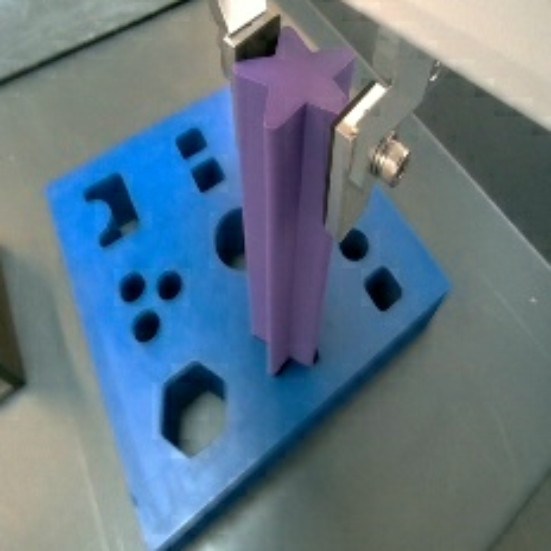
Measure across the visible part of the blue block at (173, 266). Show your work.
True span ~ 24.0 cm
Endpoints: (83, 164), (313, 424)
Span in pixels = sqrt((313 - 83)**2 + (424 - 164)**2) = 347 px
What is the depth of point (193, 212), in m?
0.287
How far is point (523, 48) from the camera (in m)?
0.067
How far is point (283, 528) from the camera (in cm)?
24.3
